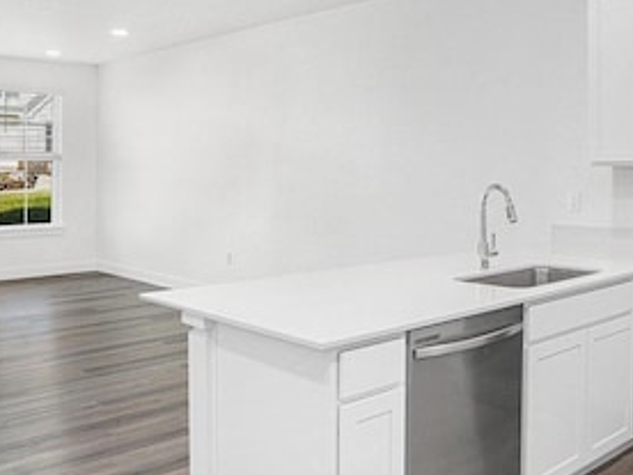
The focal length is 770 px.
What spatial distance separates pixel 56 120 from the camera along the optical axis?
9905 mm

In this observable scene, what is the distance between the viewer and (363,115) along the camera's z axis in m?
5.94

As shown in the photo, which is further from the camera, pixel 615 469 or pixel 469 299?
pixel 615 469

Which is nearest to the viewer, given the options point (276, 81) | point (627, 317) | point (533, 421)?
point (533, 421)

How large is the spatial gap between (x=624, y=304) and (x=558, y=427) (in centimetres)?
75

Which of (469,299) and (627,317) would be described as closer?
(469,299)

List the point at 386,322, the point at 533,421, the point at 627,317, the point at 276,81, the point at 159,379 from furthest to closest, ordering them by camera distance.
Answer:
the point at 276,81, the point at 159,379, the point at 627,317, the point at 533,421, the point at 386,322

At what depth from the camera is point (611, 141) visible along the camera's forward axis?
12.9 ft

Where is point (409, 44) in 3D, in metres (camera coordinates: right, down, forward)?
(0.68, -1.40, 5.50)

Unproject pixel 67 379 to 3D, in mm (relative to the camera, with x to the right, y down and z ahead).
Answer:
(-1553, 898, 5271)

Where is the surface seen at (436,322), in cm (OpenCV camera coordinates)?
(39, 27, 247)

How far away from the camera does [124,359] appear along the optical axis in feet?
18.8

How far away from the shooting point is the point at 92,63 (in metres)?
9.89

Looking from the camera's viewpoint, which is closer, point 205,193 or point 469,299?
point 469,299

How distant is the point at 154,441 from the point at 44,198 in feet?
21.6

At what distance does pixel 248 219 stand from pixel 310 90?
1497 millimetres

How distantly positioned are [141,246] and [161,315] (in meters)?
2.23

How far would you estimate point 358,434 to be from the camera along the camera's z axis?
230 cm

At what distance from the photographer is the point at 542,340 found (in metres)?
2.95

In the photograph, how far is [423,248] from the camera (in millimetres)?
5495

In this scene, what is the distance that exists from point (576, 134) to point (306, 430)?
289cm

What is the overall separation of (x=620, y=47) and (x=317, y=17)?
3.10m

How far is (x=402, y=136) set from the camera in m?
5.59
